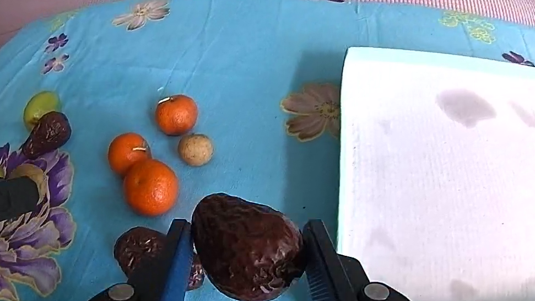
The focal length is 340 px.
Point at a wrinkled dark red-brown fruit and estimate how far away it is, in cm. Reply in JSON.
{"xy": [250, 249], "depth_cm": 9.9}
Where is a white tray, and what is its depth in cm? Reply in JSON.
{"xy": [492, 184], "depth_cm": 19.9}
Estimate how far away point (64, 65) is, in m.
0.39
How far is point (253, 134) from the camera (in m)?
0.27
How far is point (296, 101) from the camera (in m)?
0.29
